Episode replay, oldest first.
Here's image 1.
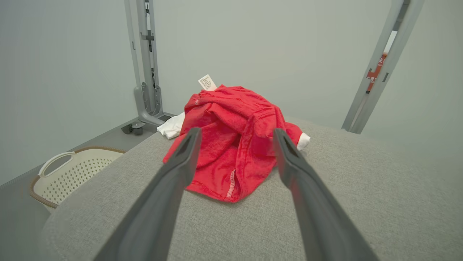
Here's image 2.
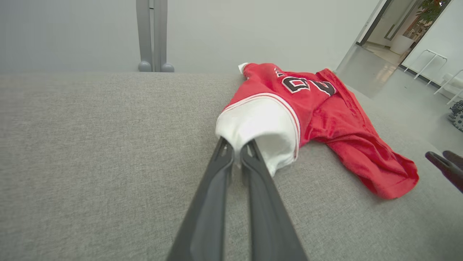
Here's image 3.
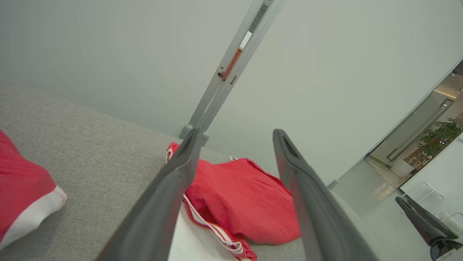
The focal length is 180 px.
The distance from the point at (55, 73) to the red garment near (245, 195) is 0.672 m.
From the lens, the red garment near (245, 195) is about 0.288 m away.
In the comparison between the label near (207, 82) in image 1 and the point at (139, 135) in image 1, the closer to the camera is the label near (207, 82) in image 1.
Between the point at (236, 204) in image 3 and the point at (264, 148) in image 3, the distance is 0.610 m.
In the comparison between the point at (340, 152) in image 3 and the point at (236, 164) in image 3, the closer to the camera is the point at (236, 164) in image 3.
